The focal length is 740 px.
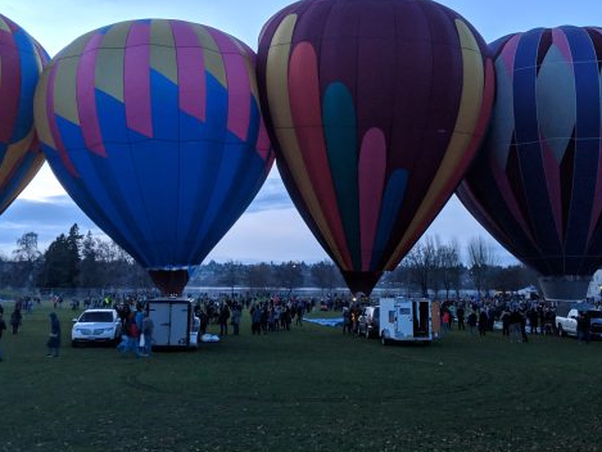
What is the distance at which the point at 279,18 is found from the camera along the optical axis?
2773 centimetres

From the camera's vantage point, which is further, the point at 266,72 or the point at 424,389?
the point at 266,72

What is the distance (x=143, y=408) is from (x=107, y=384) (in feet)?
9.28

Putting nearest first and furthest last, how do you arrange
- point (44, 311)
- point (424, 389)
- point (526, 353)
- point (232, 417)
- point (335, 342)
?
point (232, 417), point (424, 389), point (526, 353), point (335, 342), point (44, 311)

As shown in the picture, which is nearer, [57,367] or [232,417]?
[232,417]

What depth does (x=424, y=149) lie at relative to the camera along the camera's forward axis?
2576 centimetres

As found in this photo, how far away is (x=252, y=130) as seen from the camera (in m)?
25.9

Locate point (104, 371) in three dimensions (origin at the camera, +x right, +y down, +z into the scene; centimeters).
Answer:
(-404, 300, 1568)

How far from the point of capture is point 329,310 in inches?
2245

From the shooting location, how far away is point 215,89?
25.2 m

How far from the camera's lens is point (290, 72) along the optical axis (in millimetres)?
25932

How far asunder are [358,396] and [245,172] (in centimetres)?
1484

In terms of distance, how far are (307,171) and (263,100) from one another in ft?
9.81

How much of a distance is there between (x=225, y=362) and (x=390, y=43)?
13184 millimetres

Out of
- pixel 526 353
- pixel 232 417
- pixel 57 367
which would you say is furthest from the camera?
pixel 526 353

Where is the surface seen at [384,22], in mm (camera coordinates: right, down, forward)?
(2916, -7116, 25634)

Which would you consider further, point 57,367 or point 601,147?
point 601,147

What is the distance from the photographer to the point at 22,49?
1144 inches

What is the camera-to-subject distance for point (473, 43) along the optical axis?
88.0 ft

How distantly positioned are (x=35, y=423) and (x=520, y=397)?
7397 mm

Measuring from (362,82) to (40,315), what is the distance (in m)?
27.7

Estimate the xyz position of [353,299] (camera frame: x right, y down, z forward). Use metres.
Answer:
(2.07, 2.88, 29.03)

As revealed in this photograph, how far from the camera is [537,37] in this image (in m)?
28.4
